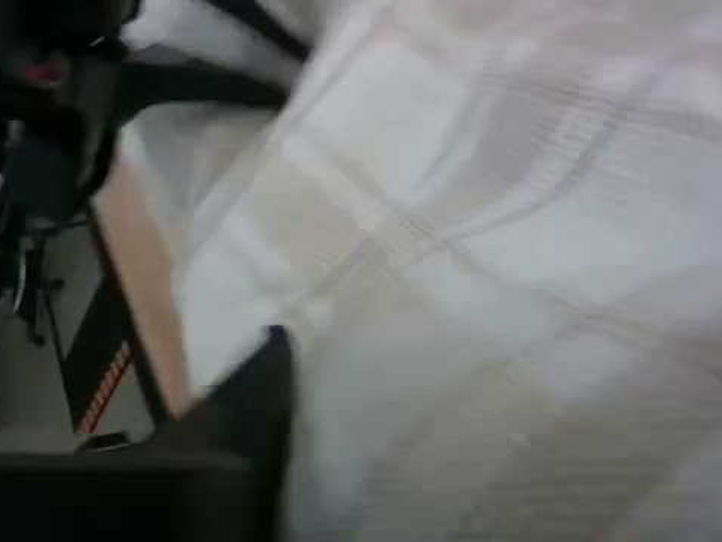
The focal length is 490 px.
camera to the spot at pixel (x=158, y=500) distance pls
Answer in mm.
34 millimeters.
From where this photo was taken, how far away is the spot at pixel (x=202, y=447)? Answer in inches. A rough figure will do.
2 inches.
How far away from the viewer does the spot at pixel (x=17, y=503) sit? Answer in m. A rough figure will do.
0.03 meters.
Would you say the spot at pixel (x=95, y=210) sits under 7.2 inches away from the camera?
No.
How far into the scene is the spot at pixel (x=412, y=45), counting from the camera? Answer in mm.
170 millimeters.
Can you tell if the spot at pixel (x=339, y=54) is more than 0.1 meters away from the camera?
Yes.
